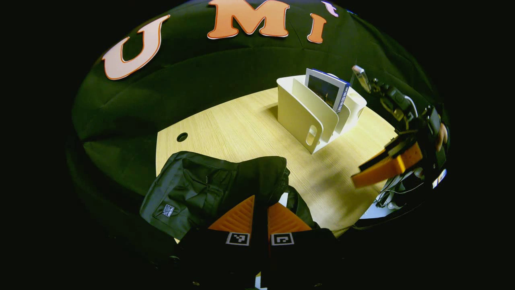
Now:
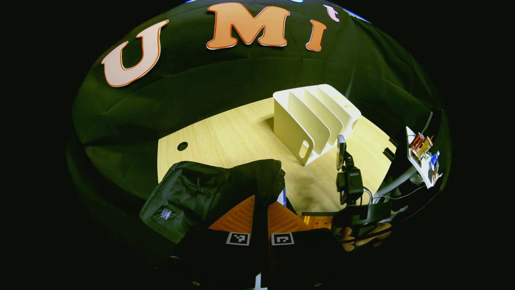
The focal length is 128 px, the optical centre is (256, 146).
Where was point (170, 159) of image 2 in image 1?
[169, 151]
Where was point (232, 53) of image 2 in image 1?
[234, 42]
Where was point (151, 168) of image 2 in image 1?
[150, 162]
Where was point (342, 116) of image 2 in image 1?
[348, 103]
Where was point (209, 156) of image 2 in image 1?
[210, 146]
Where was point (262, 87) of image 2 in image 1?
[264, 77]
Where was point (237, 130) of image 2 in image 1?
[239, 119]
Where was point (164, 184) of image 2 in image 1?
[163, 177]
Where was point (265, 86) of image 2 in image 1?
[267, 76]
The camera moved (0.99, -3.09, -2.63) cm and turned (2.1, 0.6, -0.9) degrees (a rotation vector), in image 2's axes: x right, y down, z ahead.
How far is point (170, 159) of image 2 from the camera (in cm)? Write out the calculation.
Same point in image 1: (169, 151)
Lens distortion: too large to triangulate
Estimated depth ≈ 47.6 cm
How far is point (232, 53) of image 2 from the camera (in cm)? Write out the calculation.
Same point in image 1: (234, 42)
Lens distortion: too large to triangulate
Estimated depth ≈ 38.5 cm
